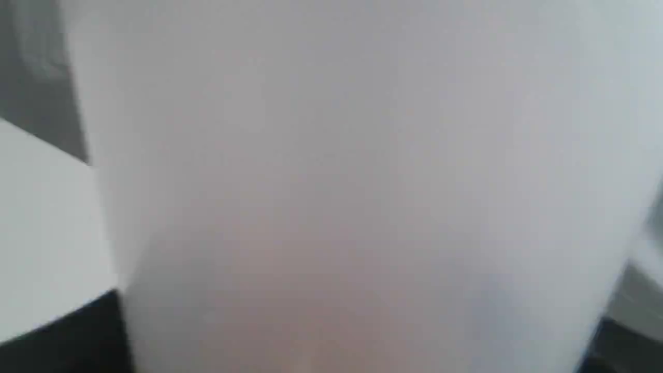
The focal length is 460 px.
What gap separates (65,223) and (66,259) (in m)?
0.08

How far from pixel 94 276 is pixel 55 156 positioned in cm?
28.9

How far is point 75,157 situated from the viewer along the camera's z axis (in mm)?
810

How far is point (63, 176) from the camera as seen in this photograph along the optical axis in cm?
70.8

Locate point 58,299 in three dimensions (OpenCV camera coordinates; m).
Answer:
(-0.301, 0.136, 0.512)

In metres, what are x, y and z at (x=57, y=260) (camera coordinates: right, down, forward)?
(-0.329, 0.102, 0.559)

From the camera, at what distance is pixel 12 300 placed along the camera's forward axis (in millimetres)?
489

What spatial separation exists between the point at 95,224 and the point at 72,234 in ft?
0.13

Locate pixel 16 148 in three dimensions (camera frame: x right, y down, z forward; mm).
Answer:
(-497, -43, 733)

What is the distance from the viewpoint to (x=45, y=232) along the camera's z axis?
0.59 m

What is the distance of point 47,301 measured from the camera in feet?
1.66

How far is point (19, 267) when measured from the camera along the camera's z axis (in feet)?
1.74

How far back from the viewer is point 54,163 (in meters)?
0.73

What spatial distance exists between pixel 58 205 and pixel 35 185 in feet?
0.20

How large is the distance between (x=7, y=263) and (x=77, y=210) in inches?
5.27

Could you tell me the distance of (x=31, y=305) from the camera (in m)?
0.49

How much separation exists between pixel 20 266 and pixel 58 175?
0.692ft

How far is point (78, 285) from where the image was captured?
54.5 cm
